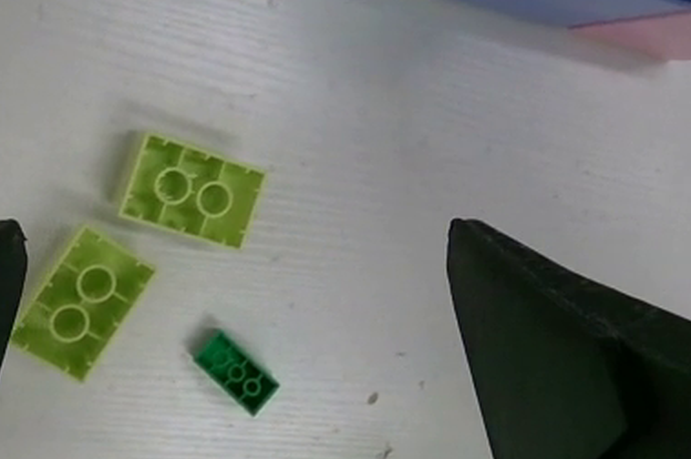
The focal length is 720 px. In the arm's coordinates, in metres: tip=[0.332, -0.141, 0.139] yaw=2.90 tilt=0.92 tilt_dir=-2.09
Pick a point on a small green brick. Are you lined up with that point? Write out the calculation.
Small green brick: at (93, 285)
Going straight down, the gripper lands at: (139, 200)
Offset right in the image ≈ -0.017 m
Offset up in the image ≈ -0.029 m
Image right, in the arm's axes = (cos(yaw), sin(yaw)) = (cos(2.90), sin(2.90)) = (-0.971, 0.239)
Image up, in the arm's axes = (-sin(yaw), cos(yaw)) = (-0.239, -0.971)
Move = offset right × image right + offset up × image up = -0.017 × (-0.971, 0.239) + (-0.029) × (-0.239, -0.971) = (0.023, 0.024) m
New position = tip + move = (0.332, -0.141) + (0.023, 0.024) = (0.355, -0.117) m
Length of the move = √(0.023² + 0.024²) = 0.033 m
Lined up (within 0.02 m)? 0.033 ≥ 0.02, so no
